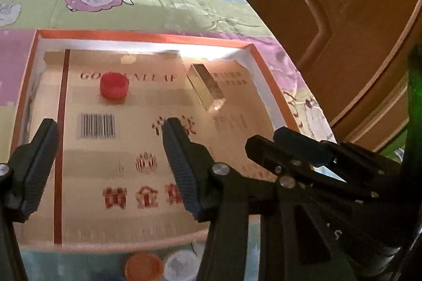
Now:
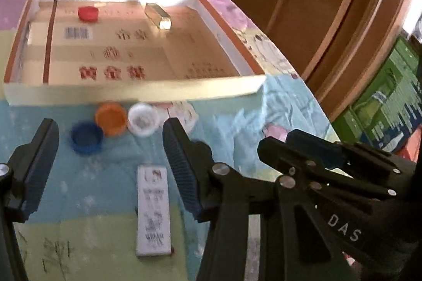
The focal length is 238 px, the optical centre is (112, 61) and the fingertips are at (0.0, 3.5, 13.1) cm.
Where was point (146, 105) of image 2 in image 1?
[187, 249]
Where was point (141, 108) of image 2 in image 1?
[181, 257]
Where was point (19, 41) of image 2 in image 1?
[18, 137]
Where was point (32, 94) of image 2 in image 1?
[43, 245]
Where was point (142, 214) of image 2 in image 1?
out of view
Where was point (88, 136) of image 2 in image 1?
out of view
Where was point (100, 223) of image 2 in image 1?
out of view
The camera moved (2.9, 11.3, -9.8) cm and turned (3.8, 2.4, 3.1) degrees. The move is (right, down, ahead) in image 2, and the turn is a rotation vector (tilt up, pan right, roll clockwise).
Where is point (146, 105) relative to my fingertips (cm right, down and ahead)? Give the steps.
Same point in image 1: (187, 249)
Lens distortion: too large to triangulate
Estimated depth ≈ 22.7 cm
Right of the camera = (x − centre x) × depth ÷ focal length = (146 − 112) × 22.7 ÷ 238 = 3.2 cm
Down from the camera = (y − centre y) × depth ÷ focal length = (105 − 61) × 22.7 ÷ 238 = 4.2 cm
Offset = (right, down, depth) − fingertips = (3.2, 4.2, 22.7) − (0.0, 3.5, 13.1) = (3.2, 0.7, 9.6) cm
Between the fingers? no
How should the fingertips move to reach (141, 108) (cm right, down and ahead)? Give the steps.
Same point in image 1: (181, 257)
Lens distortion: too large to triangulate
Estimated depth ≈ 22.3 cm
Right of the camera = (x − centre x) × depth ÷ focal length = (141 − 112) × 22.3 ÷ 238 = 2.7 cm
Down from the camera = (y − centre y) × depth ÷ focal length = (108 − 61) × 22.3 ÷ 238 = 4.4 cm
Offset = (right, down, depth) − fingertips = (2.7, 4.4, 22.3) − (0.0, 3.5, 13.1) = (2.7, 0.9, 9.2) cm
Between the fingers? no
